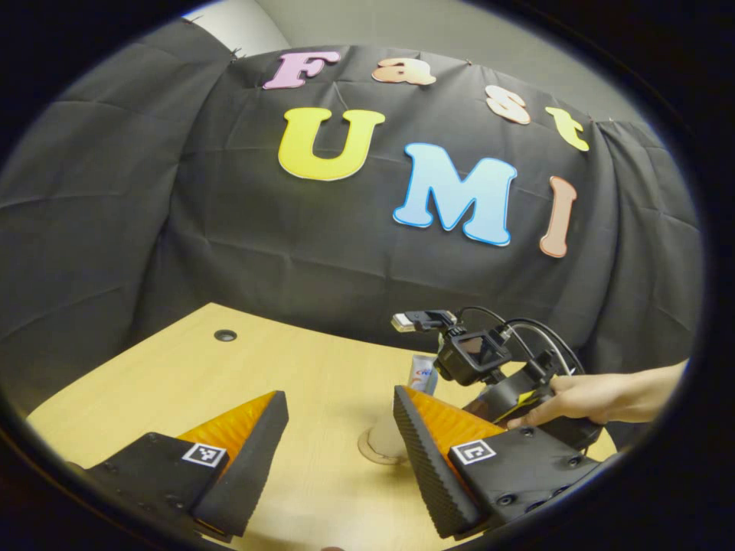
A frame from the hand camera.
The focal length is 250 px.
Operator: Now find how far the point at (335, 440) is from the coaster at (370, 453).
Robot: ~6.6 centimetres
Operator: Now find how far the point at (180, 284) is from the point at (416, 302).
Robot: ~95.1 centimetres
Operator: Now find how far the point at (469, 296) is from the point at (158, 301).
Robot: ~126.8 centimetres
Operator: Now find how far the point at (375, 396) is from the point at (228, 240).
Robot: ~76.8 centimetres
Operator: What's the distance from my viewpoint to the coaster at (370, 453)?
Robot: ~30.8 centimetres
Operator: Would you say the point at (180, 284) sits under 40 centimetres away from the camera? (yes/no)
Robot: no
